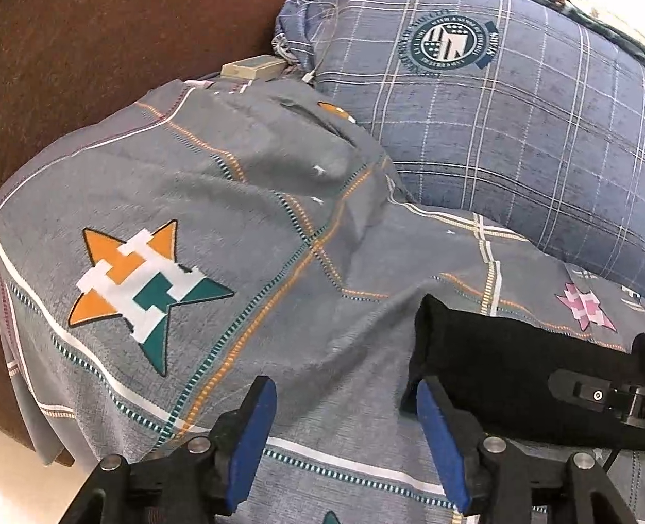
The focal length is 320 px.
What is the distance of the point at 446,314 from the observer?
0.25 meters

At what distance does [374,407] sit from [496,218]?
39.9 cm

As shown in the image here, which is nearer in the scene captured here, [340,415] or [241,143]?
[340,415]

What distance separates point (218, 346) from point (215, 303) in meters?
0.03

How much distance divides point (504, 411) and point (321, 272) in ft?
0.64

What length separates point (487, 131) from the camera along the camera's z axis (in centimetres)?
41.6

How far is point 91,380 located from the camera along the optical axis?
0.14 m

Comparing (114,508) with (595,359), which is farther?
(595,359)

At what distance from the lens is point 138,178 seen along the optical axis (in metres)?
0.20

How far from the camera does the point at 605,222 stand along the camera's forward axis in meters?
0.38

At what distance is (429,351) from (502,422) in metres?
0.08

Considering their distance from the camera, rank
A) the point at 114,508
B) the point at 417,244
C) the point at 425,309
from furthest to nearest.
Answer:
the point at 417,244 > the point at 425,309 > the point at 114,508

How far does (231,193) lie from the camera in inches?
9.28

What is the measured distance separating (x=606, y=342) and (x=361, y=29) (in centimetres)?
58.9

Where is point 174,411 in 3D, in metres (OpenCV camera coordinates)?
(-0.089, 0.085, 0.156)

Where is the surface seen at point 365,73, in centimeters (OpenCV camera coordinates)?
(6.2, -31.1, 45.0)

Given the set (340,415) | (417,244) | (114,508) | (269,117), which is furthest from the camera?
(417,244)

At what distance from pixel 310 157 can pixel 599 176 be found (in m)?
0.47

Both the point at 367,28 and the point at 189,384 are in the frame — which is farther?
the point at 367,28

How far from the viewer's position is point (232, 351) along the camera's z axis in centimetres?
18.5

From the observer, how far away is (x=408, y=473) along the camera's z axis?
172 millimetres

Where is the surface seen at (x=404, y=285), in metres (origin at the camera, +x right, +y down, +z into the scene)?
(0.086, 0.024, 0.327)

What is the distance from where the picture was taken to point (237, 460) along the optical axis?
69 millimetres
